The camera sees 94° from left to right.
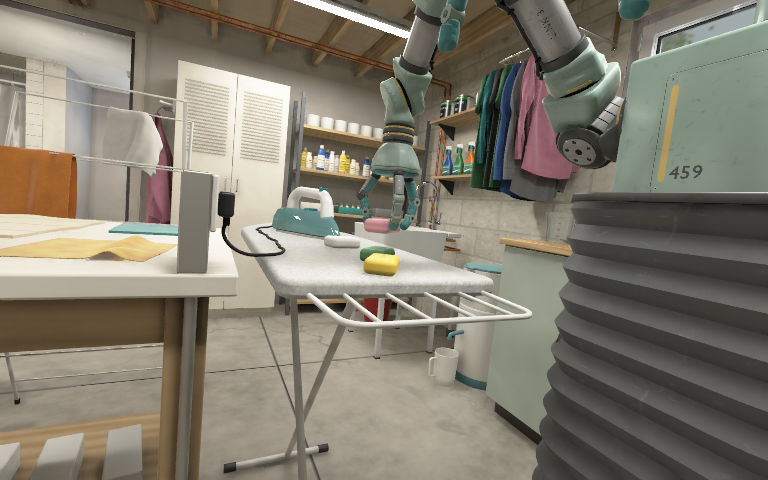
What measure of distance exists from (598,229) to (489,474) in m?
1.323

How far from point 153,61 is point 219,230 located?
2.382 m

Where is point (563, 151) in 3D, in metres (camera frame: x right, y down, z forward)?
(0.321, -0.158, 0.636)

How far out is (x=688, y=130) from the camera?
1.476 ft

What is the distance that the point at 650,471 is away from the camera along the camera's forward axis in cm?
37.9

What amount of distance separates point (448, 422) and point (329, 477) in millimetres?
654

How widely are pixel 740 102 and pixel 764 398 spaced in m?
0.321

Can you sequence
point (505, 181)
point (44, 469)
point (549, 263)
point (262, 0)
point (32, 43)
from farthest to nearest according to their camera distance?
1. point (32, 43)
2. point (262, 0)
3. point (505, 181)
4. point (549, 263)
5. point (44, 469)

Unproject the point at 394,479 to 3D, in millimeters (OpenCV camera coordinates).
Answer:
(39, 880, 1307)

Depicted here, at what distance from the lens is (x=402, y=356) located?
2414mm

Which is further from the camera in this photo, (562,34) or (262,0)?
(262,0)

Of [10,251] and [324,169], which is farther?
[324,169]

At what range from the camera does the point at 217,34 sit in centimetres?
281.6

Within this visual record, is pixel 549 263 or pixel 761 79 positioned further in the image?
pixel 549 263

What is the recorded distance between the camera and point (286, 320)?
289.6cm

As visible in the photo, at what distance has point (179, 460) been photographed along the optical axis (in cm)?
56.0

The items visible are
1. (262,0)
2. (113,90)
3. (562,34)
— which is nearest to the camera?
(562,34)

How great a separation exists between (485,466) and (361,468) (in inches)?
19.68

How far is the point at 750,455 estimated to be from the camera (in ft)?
1.009

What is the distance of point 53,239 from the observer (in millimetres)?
679

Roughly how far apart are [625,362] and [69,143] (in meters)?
5.246

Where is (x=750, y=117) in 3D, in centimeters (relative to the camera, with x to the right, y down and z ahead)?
(41.0, -13.7, 39.8)

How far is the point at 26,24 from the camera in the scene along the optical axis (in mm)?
2781
